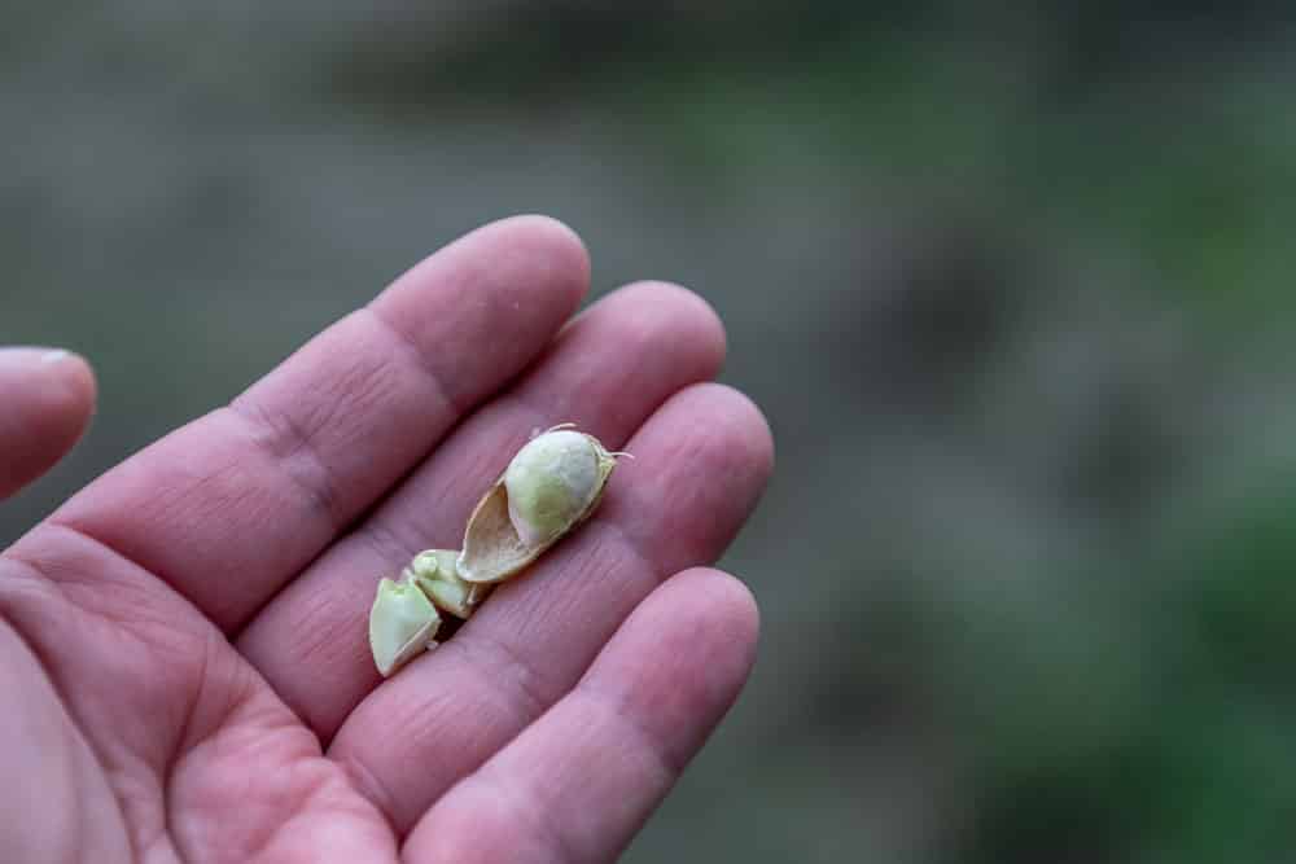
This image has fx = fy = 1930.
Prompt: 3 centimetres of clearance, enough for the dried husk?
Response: Yes

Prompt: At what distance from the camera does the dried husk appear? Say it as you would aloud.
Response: Twenty-five centimetres

